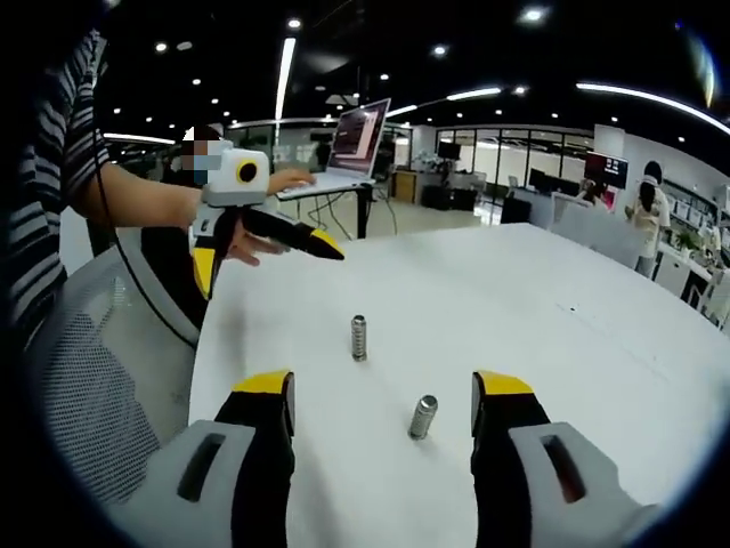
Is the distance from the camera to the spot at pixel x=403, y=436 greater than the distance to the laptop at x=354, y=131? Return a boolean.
False
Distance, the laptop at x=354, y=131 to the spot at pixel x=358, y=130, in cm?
3 centimeters.
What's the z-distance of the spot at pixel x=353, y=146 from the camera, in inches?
28 inches.
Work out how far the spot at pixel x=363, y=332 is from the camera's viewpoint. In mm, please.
248 millimeters.
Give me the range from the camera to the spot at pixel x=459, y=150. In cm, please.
451 centimeters.
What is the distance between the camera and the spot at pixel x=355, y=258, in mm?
541 millimeters.
